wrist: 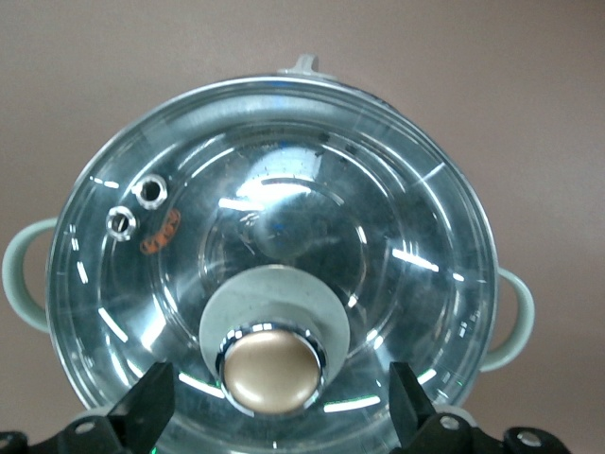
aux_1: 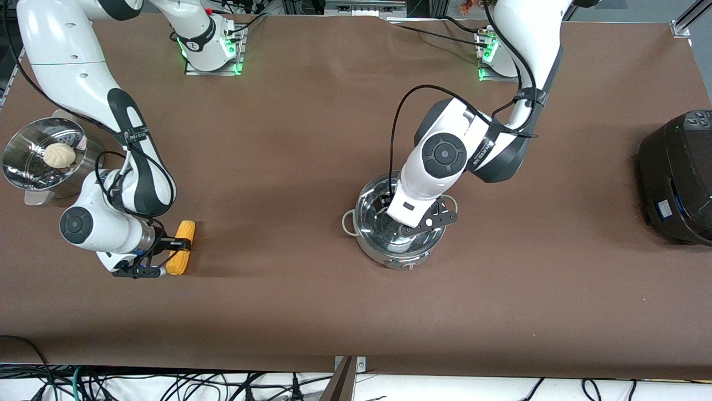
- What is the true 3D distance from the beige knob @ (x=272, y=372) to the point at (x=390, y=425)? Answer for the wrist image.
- About 0.118 m, straight-line.
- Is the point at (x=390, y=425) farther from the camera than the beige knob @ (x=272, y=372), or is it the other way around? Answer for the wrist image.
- The more distant is the point at (x=390, y=425).
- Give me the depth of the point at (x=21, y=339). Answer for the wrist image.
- It's 0.337 m away.
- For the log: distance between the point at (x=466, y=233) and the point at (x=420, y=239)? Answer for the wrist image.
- Somewhere around 0.027 m.
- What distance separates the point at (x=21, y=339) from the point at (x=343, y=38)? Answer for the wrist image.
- I'd say 0.393 m.
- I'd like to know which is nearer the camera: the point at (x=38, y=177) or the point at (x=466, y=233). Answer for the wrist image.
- It looks like the point at (x=466, y=233) is nearer.
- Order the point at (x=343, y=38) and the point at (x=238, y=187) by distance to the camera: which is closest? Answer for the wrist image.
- The point at (x=238, y=187) is closer to the camera.
